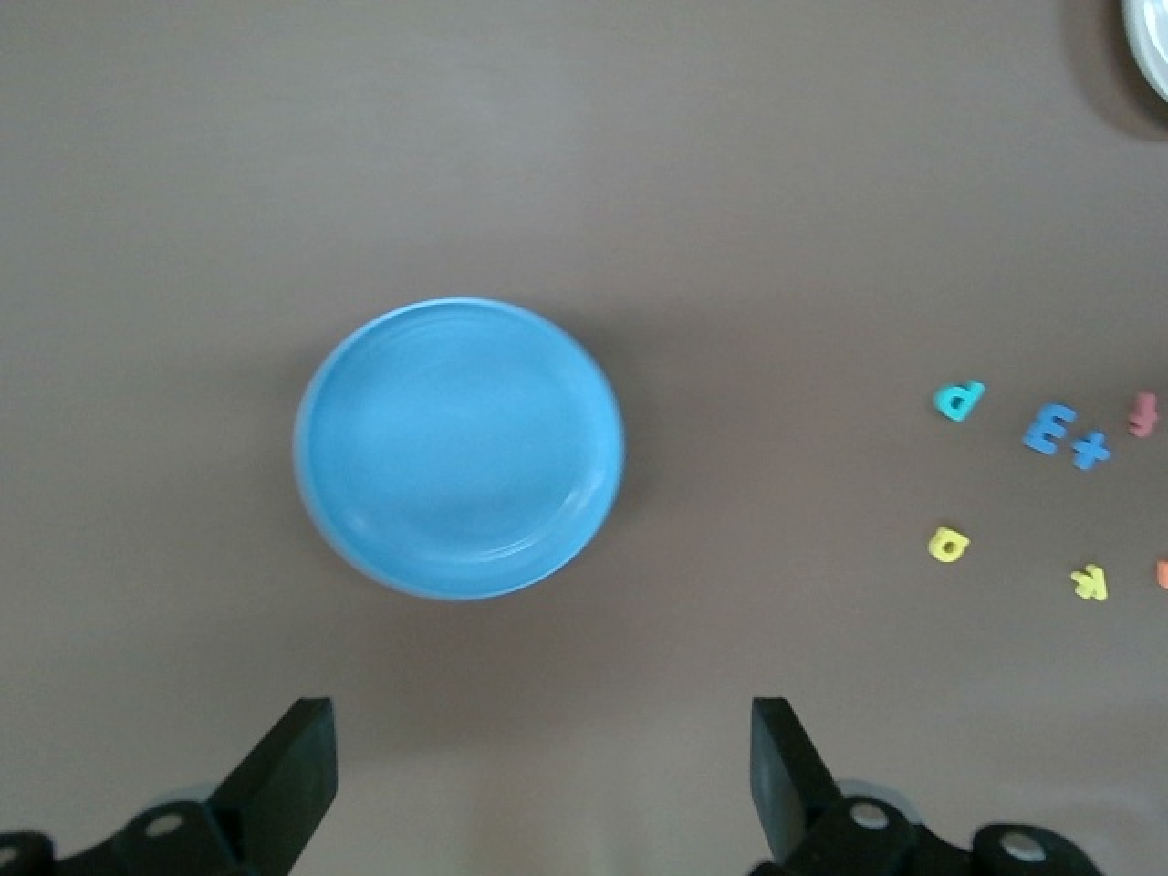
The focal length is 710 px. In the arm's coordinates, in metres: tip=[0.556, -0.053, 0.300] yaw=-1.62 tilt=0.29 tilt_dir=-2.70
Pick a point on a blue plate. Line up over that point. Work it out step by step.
Blue plate: pixel (460, 437)
Spot straight below the gripper: (504, 384)
Offset right in the picture ≈ -0.030 m
Offset up in the picture ≈ -0.033 m
Picture right, in the arm's axes = (cos(yaw), sin(yaw)) = (cos(-1.62), sin(-1.62)) = (-0.049, -0.999)
Picture up, in the arm's axes = (-sin(yaw), cos(yaw)) = (0.999, -0.049)
Move = offset right · picture right + offset up · picture up = -0.030 · (-0.049, -0.999) + (-0.033) · (0.999, -0.049) = (-0.031, 0.032) m
New position = tip + move = (0.556, -0.053) + (-0.031, 0.032) = (0.525, -0.021) m
Length of the move = √((-0.031)² + 0.032²) = 0.045 m
Lined up before the move (within 0.02 m)? 0.045 ≥ 0.02, so no
